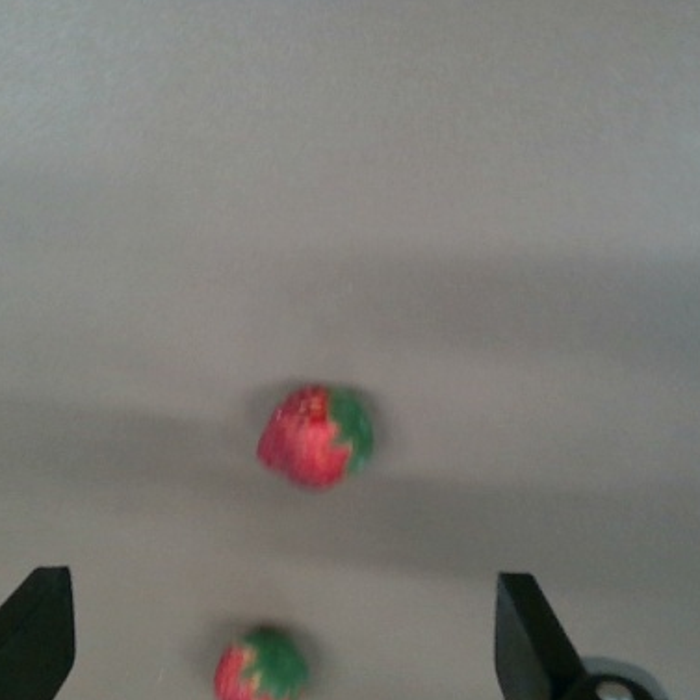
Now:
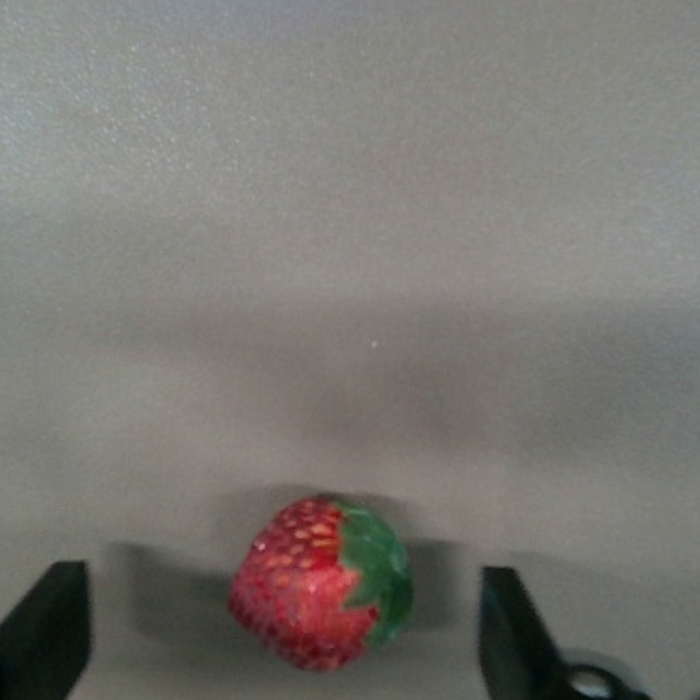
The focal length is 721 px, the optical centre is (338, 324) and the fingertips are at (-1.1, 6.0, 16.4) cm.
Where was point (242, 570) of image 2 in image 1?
[264, 433]
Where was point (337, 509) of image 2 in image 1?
[324, 393]
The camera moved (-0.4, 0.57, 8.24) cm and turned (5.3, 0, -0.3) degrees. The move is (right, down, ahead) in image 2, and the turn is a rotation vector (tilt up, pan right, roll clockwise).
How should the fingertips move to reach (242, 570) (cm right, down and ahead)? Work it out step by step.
Match in image 1: (264, 433)
Lens distortion: small
Without the rotation = (264, 433) rotated by (-5.3, 0, 0.3) degrees = (262, 502)
Parallax in y = 502 − 570 = -68 px
Pixels from centre = 502 − 324 = 178 px
Depth = (focal length × move down − pixels from centre × move ahead) ÷ parallax = (721 × 0.57 − 178 × 8.24) ÷ (-68) = (410.97 − 1466.72) ÷ (-68) = -1055.75 ÷ (-68) = 15.5 cm
Right of the camera = (x − centre x) × depth ÷ focal length = (242 − 338) × 15.5 ÷ 721 = -2.1 cm
Down from the camera = (y − centre y) × depth ÷ focal length = (570 − 324) × 15.5 ÷ 721 = 5.3 cm
From the fingertips = (right, down, depth) − fingertips = (-2.1, 5.3, 15.5) − (-1.1, 6.0, 16.4) = (-1.0, -0.7, -0.9) cm
Would the fingertips close on that exact spot? yes
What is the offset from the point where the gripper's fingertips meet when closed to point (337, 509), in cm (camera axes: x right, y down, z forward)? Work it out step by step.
Match in image 1: (324, 393)
Lens distortion: small
Without the rotation = (324, 393) rotated by (-5.3, 0, 0.3) degrees = (323, 461)
Parallax in y = 461 − 509 = -48 px
Pixels from centre = 461 − 324 = 137 px
Depth = (focal length × move down − pixels from centre × move ahead) ÷ parallax = (721 × 0.57 − 137 × 8.24) ÷ (-48) = (410.97 − 1128.88) ÷ (-48) = -717.91 ÷ (-48) = 15.0 cm
Right of the camera = (x − centre x) × depth ÷ focal length = (337 − 338) × 15.0 ÷ 721 = 0.0 cm
Down from the camera = (y − centre y) × depth ÷ focal length = (509 − 324) × 15.0 ÷ 721 = 3.8 cm
From the fingertips = (right, down, depth) − fingertips = (0.0, 3.8, 15.0) − (-1.1, 6.0, 16.4) = (1.1, -2.2, -1.4) cm
Would the fingertips close on that exact spot? no
